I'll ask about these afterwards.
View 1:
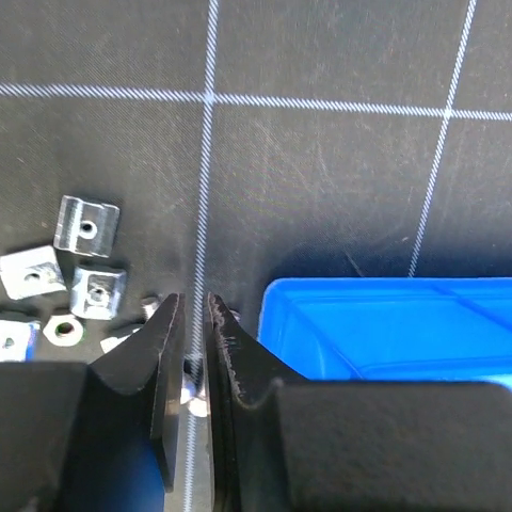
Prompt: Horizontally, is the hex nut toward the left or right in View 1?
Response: left

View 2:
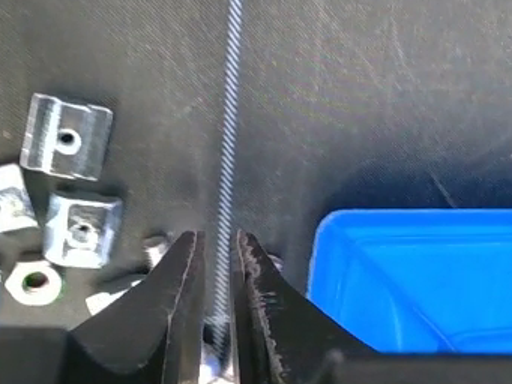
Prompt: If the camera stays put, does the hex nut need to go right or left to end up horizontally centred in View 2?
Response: right

